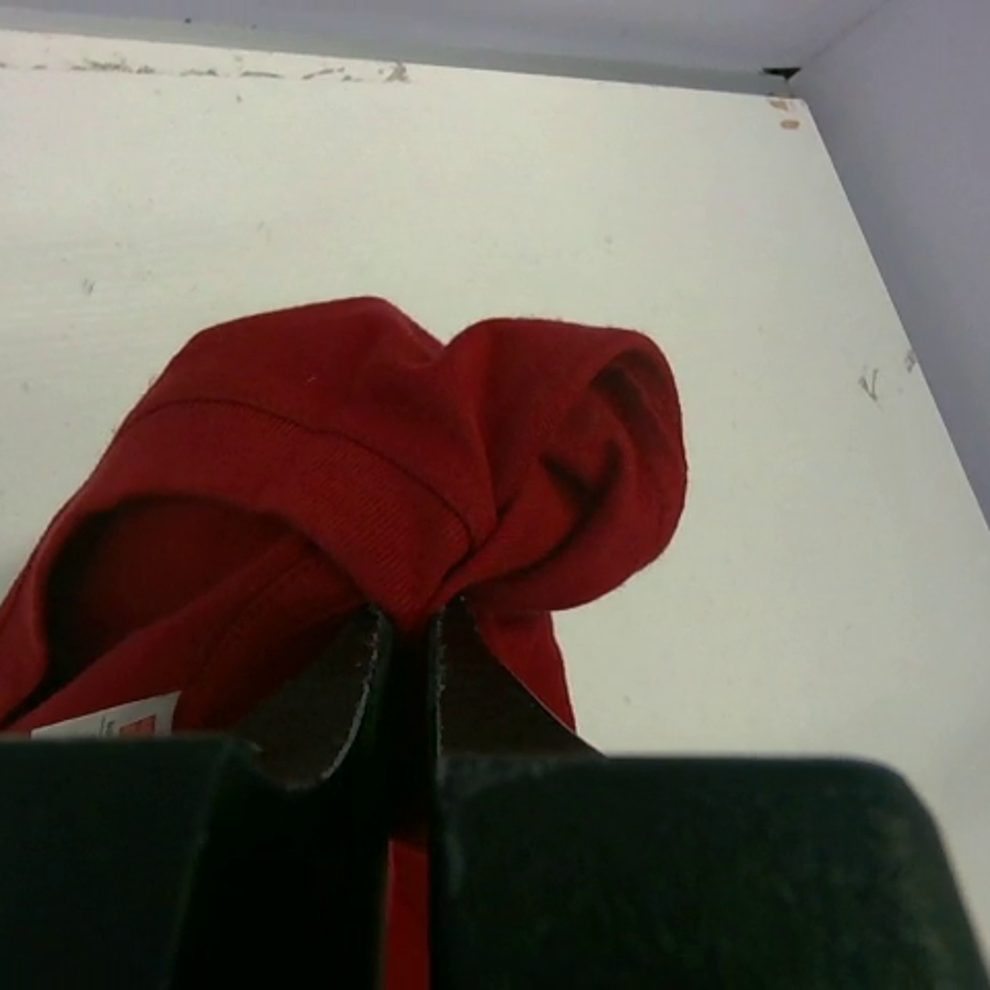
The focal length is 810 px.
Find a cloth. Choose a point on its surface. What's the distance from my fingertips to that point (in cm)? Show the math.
Where the fingertips would meet: pixel (412, 634), depth ≈ 14.8 cm
Cloth: pixel (322, 463), depth ≈ 12.8 cm
Forward = object depth - fingertip depth = 12.8 - 14.8 = -2.0 cm
Right of the fingertips ≈ -1.3 cm
Down from the fingertips ≈ -3.1 cm
Straight-line distance = √(forward² + right² + down²) = √((-2.0)² + (-1.3)² + (-3.1)²) = 3.9 cm
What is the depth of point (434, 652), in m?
0.111
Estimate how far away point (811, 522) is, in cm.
53.3
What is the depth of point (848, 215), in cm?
68.4
